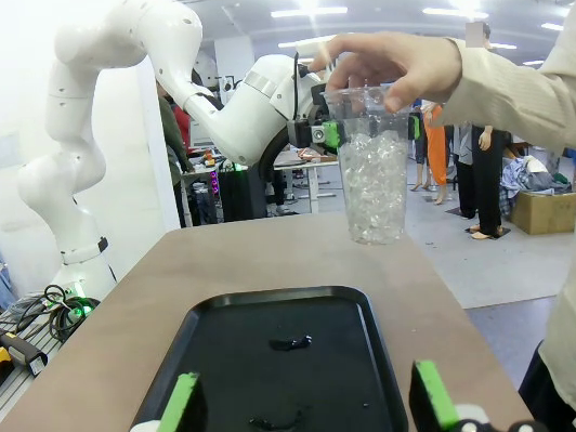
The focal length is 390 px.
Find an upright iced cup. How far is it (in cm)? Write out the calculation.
Pixel: (372, 188)
Edge pixels: (341, 170), (407, 160)
Apparent size = √((407 − 341)² + (170 − 160)²) = 67 px
Real size ≈ 6.4 cm
Distance from the camera = focal length × real size ÷ apparent size = 390 × 6.4 ÷ 67 = 37.3 cm
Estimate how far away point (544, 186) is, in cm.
289.0
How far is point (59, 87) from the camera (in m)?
0.689
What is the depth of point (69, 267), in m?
0.834
